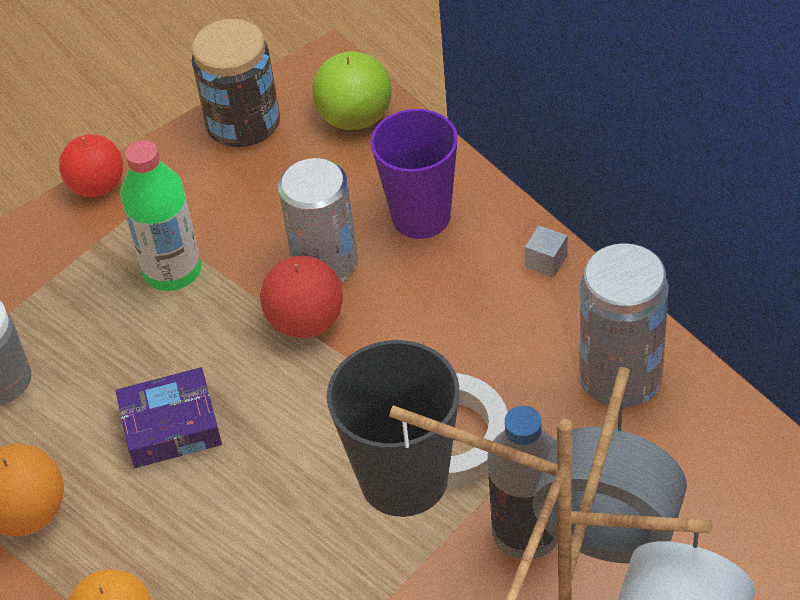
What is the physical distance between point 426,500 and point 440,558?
35.1cm

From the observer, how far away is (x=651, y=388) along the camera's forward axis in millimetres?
1641

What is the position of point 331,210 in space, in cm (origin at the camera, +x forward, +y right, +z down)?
(169.0, -6.4, -8.4)

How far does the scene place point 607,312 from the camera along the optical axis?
1.554 metres

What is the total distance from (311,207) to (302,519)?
29.3 cm

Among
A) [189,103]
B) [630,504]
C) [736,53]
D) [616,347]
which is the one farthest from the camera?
[189,103]

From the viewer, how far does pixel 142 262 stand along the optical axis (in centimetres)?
176.6

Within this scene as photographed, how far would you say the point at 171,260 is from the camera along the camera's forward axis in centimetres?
175.1

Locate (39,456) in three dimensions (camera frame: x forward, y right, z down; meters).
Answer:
(1.585, -0.318, 0.138)

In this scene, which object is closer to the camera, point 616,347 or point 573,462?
point 573,462

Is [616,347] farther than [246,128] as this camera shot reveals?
No

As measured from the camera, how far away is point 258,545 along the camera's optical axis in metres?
1.588

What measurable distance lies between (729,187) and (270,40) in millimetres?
1664

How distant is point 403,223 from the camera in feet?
5.875

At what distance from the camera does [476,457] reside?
1.602 meters

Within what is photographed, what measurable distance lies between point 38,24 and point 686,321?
1790 mm

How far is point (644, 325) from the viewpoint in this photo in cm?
156.0
